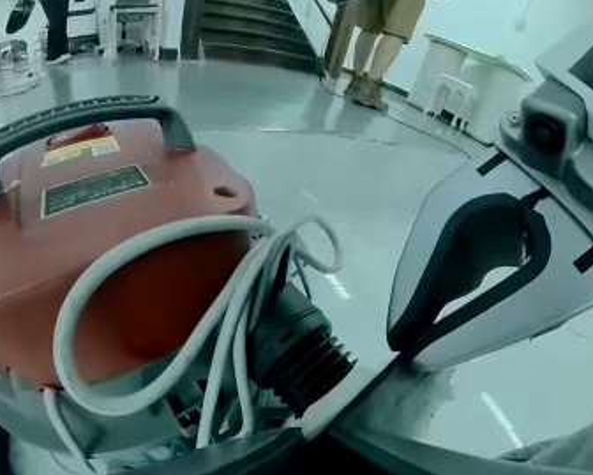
the black ribbed hose connector depth value: 0.14 m
the surface at x=260, y=354 observed depth: 0.13 m
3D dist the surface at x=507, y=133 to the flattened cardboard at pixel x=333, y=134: not in view
